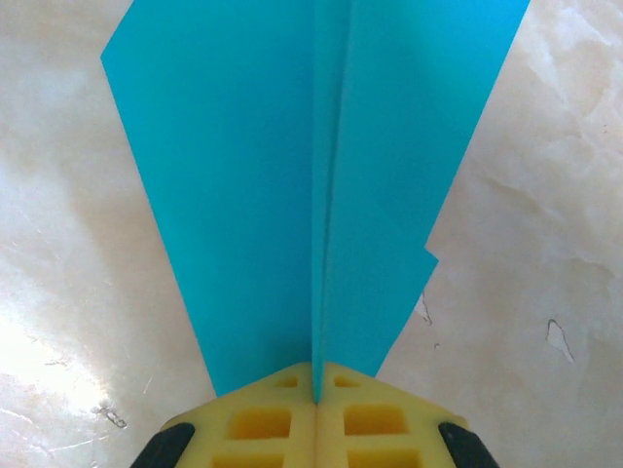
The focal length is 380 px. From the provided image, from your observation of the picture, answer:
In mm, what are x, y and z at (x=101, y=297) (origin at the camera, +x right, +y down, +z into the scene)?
(-51, 14, 92)

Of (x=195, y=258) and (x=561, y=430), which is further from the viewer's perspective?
(x=561, y=430)

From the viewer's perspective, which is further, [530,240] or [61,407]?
[530,240]

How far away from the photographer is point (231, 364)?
9.9 centimetres

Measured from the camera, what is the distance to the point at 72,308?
9.1 centimetres

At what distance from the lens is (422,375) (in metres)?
0.113

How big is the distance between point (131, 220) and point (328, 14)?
77mm

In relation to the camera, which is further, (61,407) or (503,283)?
(503,283)

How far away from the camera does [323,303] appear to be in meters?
0.104

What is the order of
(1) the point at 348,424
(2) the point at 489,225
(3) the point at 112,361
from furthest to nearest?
(2) the point at 489,225
(3) the point at 112,361
(1) the point at 348,424

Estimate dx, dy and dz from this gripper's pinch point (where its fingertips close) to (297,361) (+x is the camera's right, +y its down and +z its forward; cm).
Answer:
(-0.4, -0.2, 0.9)

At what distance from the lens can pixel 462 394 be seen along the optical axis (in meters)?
0.116

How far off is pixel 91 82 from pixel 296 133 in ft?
0.170

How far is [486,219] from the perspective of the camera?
118 mm

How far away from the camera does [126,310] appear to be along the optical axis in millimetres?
94

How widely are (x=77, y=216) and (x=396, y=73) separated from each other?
9.3 centimetres

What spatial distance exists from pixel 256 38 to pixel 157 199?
50 mm

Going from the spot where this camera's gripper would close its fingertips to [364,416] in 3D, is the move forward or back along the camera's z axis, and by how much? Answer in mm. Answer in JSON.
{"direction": "back", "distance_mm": 22}

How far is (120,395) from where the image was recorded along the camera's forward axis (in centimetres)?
9.3

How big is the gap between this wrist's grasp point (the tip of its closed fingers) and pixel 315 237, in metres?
0.037

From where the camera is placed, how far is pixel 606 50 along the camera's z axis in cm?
13.1

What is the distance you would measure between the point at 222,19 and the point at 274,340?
86mm

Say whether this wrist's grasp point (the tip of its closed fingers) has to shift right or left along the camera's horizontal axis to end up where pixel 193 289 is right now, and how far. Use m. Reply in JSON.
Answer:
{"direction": "left", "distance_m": 0.031}

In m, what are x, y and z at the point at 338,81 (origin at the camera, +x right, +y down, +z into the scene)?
(0.007, -0.043, 0.106)

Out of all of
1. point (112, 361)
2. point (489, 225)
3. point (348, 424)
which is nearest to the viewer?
point (348, 424)

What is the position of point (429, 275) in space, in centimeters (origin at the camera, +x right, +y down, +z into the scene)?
(3.5, 1.1, 11.4)

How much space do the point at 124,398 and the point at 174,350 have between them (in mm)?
16
